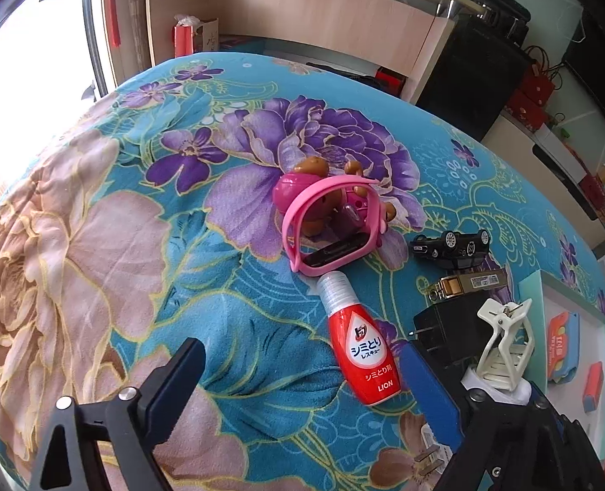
> Which has the lower depth value, the point at 290,476 or the point at 213,183?
point at 290,476
> Kindly provide the distance between the point at 290,476 and the point at 438,128. Answer in mm. Digits only.
383
> which is nearer, the point at 438,128 or the point at 467,331
point at 467,331
> From the camera, how far is the point at 204,300 in mm? Digits only.
132
> the point at 296,401 or the point at 411,252 nearer to camera
point at 296,401
> How far is the point at 296,401 to the point at 204,300 in mm? Digits only.
73
